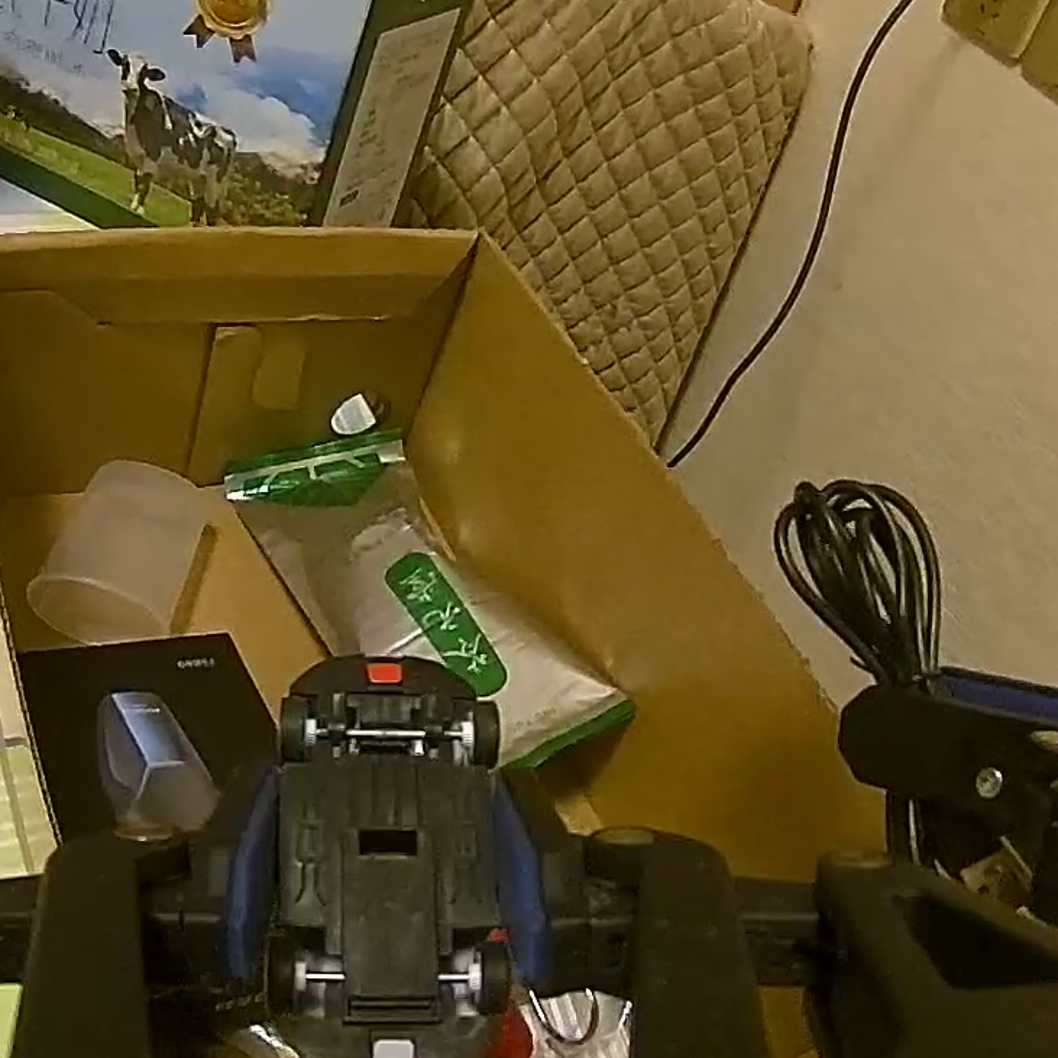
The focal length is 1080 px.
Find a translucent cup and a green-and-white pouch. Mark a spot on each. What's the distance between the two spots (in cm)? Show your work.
Translucent cup: pixel (119, 552), depth: about 39.7 cm
Green-and-white pouch: pixel (423, 595), depth: about 38.3 cm
Gap across the image: about 11.4 cm
Depth gap = 39.7 - 38.3 = 1.4 cm
Straight-line distance = sqrt(gap across the image^2 + depth gap^2) = sqrt(11.4^2 + 1.4^2) = 11.5 cm
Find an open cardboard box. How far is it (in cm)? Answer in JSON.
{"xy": [568, 479], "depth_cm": 39.3}
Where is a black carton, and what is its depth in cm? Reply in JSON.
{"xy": [133, 725], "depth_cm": 31.1}
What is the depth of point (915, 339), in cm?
75.9
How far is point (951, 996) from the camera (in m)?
0.07
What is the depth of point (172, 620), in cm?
41.3
